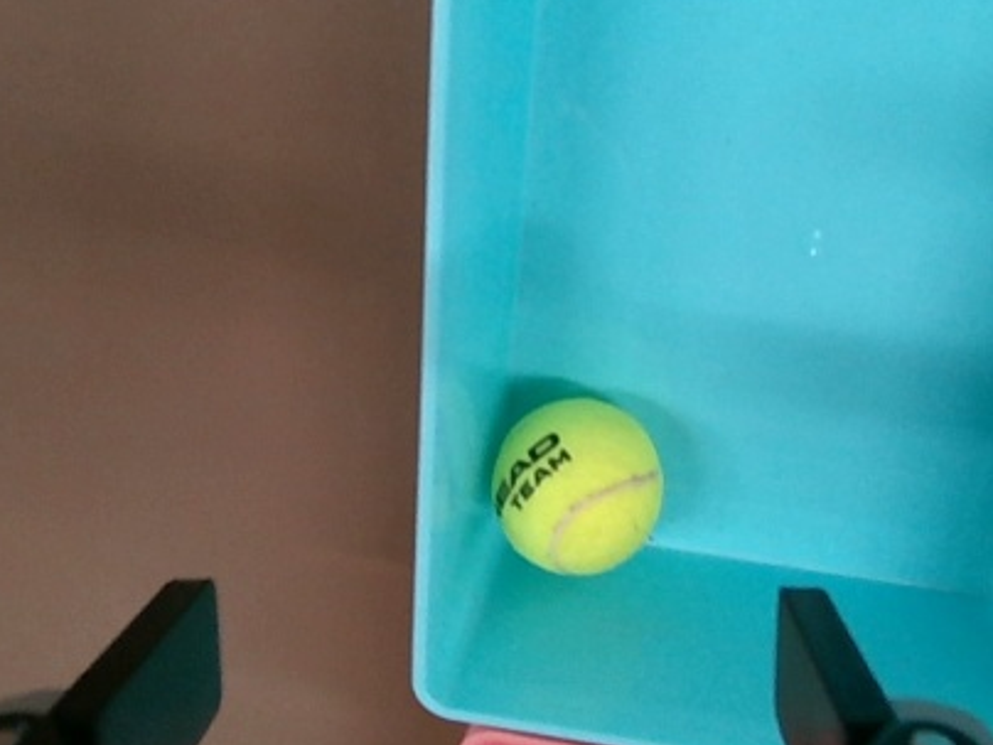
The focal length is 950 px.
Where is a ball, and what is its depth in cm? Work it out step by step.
Pixel: (573, 485)
Opposite edges: (551, 405), (606, 571)
Size in the image = sqrt((606 - 551)^2 + (571 - 405)^2) = 175 px
Physical size ≈ 6.6 cm
Distance = focal length * physical size / size in the image = 950 * 6.6 / 175 = 35.8 cm
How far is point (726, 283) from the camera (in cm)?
36.4
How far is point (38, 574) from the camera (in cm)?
47.0
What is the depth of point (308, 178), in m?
0.371
